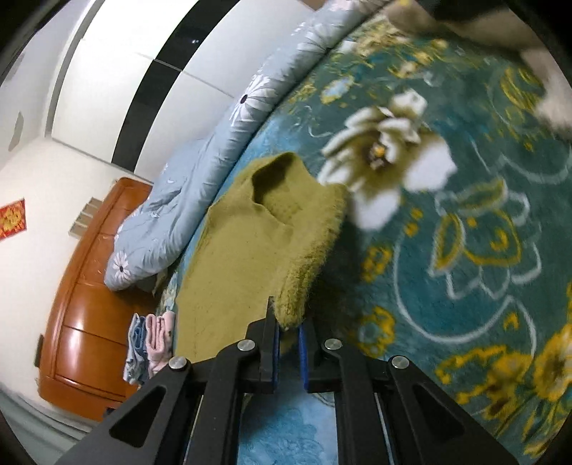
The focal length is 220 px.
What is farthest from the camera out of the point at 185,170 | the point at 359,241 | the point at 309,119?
the point at 185,170

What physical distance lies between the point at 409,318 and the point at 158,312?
1099 millimetres

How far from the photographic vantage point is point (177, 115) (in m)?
1.32

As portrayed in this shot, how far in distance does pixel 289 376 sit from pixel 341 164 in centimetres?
21.9

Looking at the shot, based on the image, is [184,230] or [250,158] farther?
[184,230]

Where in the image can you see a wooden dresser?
(85, 293)

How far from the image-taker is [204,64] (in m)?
1.06

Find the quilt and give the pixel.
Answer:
[200,167]

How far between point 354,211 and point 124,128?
1.97 metres

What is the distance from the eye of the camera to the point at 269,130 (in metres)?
0.47

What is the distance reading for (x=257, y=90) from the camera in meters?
0.47

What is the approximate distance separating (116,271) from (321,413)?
3.533ft

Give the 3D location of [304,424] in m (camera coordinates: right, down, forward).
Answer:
(0.017, 0.152, 0.140)

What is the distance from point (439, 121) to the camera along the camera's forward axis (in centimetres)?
12.9

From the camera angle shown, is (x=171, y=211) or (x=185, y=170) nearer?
(x=171, y=211)

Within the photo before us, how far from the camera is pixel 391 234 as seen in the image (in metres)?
0.14

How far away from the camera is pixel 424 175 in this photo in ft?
0.44

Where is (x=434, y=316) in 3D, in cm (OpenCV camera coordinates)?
(8.8, 4.2, 10.1)

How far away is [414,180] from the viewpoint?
141 millimetres
